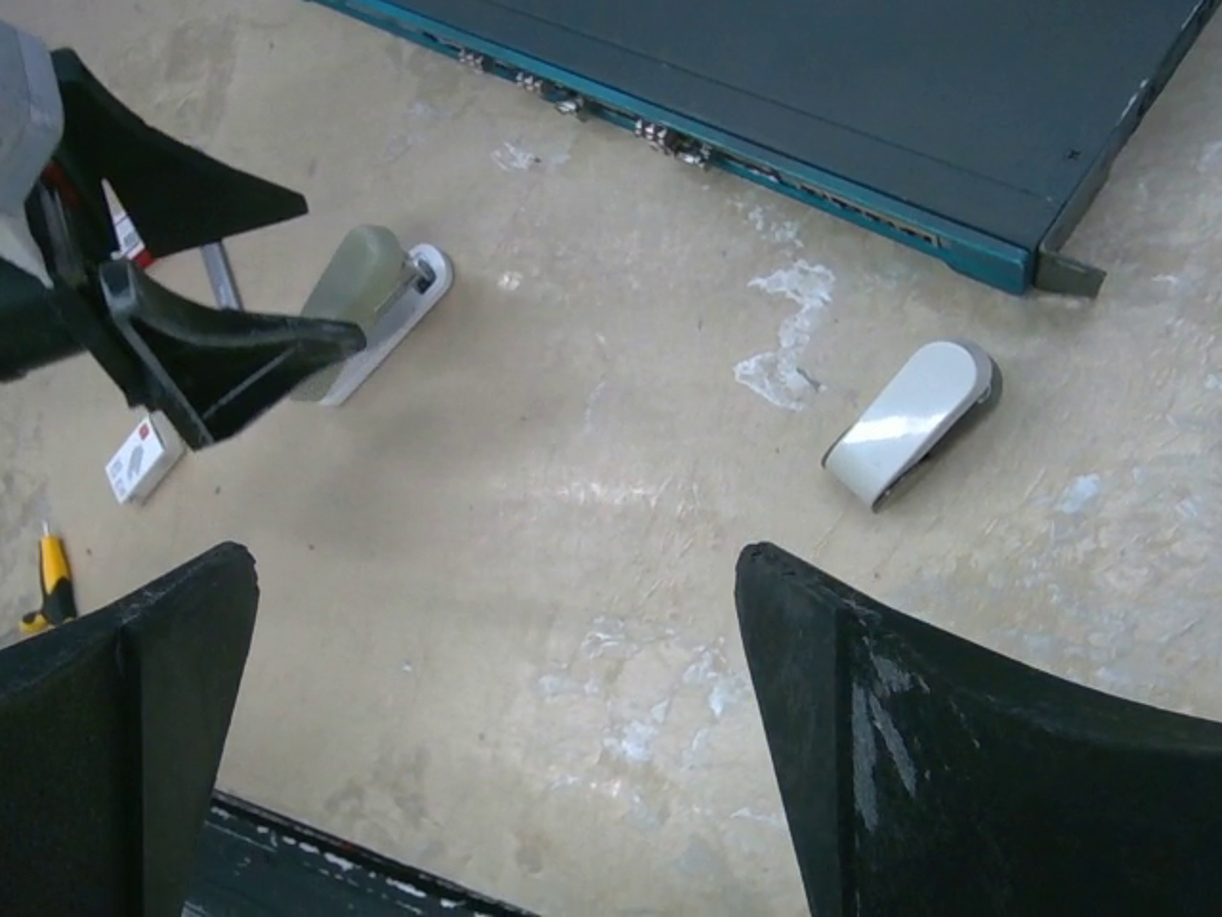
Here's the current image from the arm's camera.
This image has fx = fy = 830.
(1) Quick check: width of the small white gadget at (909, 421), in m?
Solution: Approximately 0.025 meters.
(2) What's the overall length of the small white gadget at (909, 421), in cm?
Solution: Approximately 6.2 centimeters.
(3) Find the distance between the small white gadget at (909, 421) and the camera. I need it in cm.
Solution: Approximately 27.1 centimeters.
